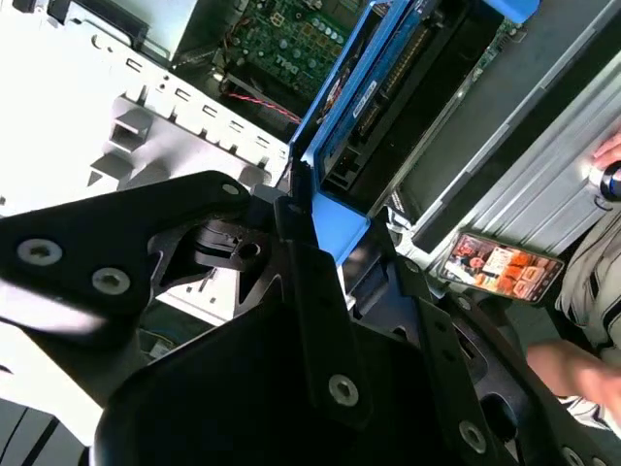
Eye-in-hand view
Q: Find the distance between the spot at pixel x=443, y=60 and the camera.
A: Around 120 millimeters.
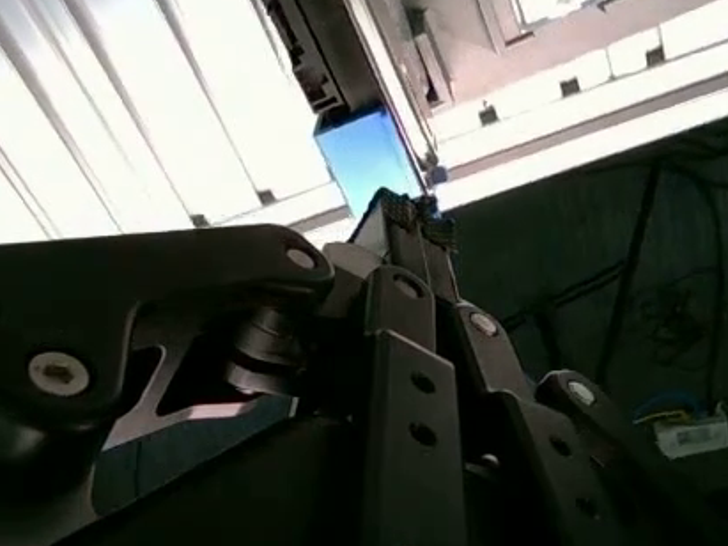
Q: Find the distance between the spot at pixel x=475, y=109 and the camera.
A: Around 339 millimeters.
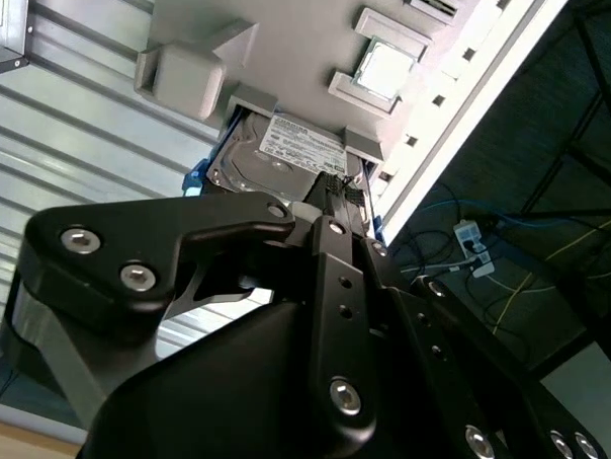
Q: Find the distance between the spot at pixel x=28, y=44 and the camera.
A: Around 322 millimeters.
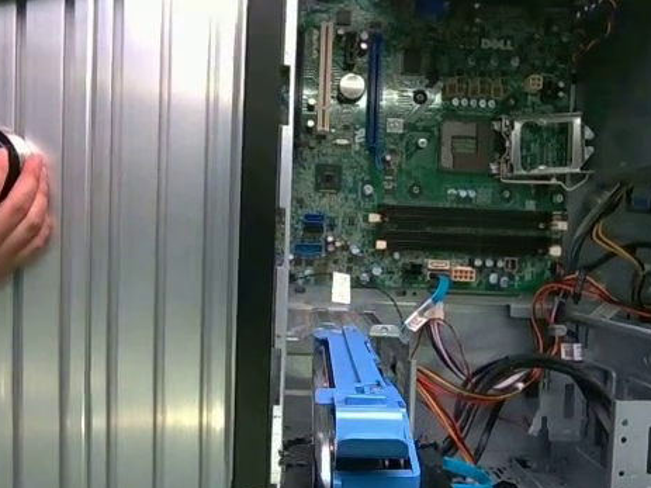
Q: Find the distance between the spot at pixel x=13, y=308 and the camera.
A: Around 460 millimeters.
